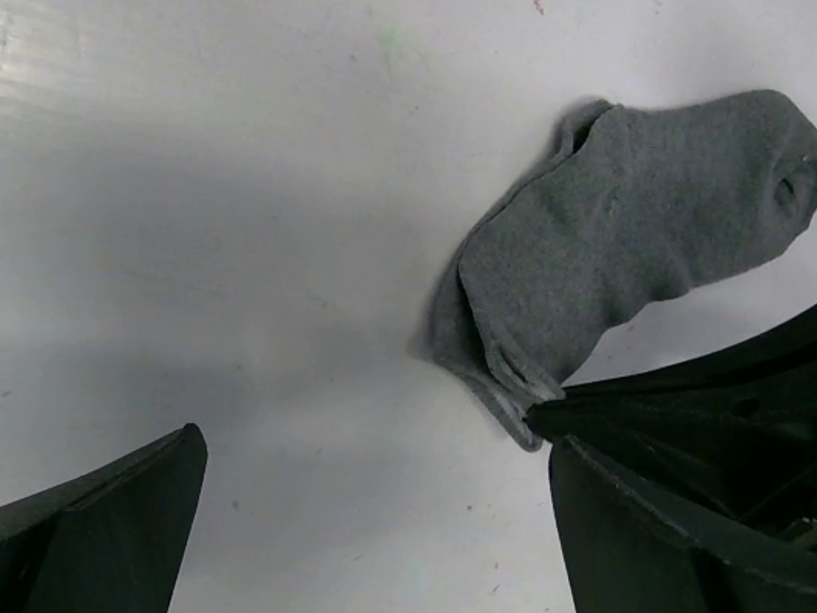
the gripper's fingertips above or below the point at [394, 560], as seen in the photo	above
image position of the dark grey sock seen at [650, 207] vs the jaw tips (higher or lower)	higher
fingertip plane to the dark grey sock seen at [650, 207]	0.156 metres
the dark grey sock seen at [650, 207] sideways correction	right 0.120 metres
